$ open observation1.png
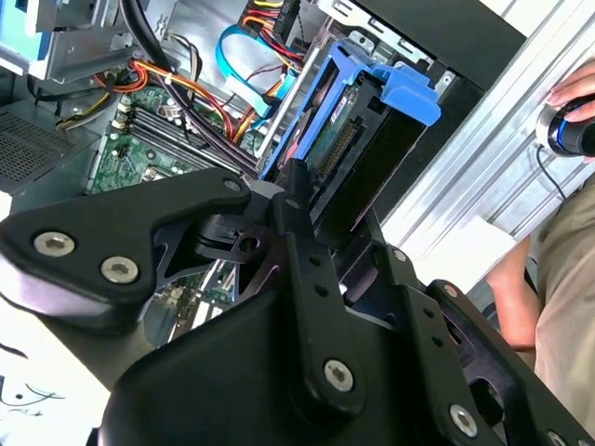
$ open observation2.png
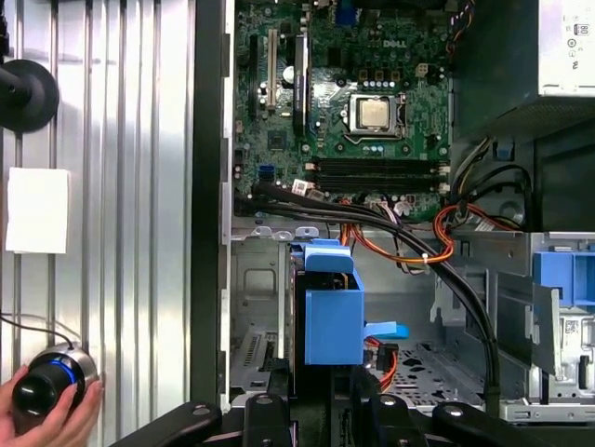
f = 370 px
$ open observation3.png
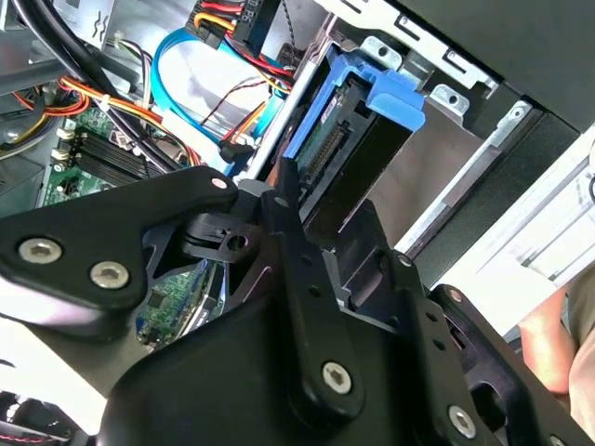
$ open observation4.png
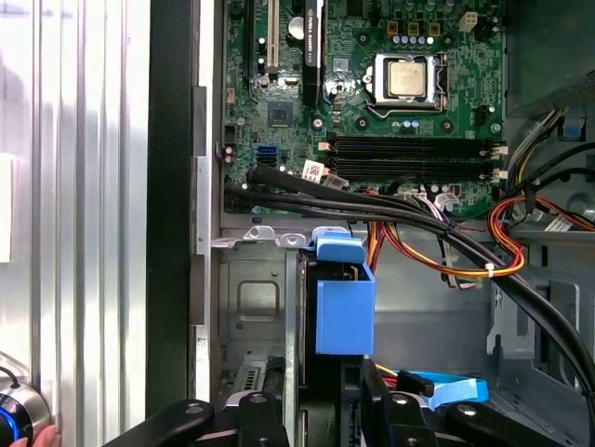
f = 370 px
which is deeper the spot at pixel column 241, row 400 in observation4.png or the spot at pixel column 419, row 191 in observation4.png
spot at pixel column 419, row 191 in observation4.png
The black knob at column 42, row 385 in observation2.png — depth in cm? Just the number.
38.0
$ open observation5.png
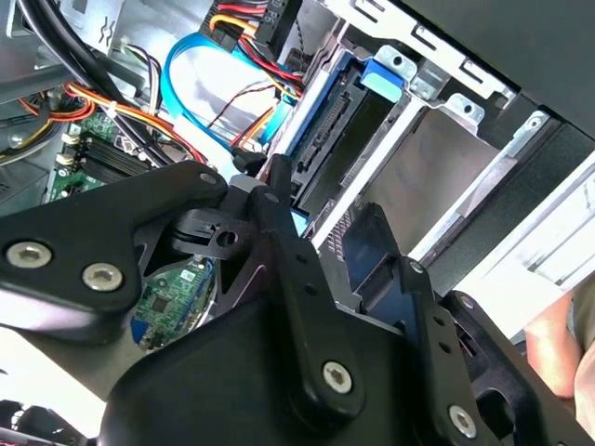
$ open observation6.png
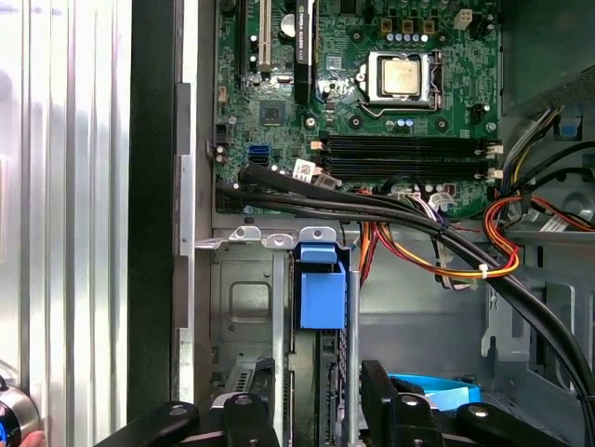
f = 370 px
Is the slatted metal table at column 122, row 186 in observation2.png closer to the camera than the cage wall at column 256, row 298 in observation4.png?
no
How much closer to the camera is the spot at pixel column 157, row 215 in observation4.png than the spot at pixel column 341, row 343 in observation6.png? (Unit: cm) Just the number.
2.4
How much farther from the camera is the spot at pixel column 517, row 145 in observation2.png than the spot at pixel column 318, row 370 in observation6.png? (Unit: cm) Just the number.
25.1
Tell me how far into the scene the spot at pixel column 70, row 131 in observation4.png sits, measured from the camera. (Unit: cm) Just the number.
33.4
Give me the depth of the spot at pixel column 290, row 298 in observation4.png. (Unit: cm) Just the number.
18.1
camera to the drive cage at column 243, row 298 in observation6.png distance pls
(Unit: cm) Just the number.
32.6
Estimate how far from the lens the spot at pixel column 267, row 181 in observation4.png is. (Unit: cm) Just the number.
26.1
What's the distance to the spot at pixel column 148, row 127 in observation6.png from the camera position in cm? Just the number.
15.5
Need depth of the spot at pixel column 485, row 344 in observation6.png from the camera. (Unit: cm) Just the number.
27.6
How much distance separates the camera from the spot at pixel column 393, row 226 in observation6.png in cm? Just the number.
33.3
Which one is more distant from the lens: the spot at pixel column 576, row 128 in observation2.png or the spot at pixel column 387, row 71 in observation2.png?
spot at pixel column 387, row 71 in observation2.png
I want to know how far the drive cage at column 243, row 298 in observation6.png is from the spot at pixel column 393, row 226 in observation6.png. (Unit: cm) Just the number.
14.9
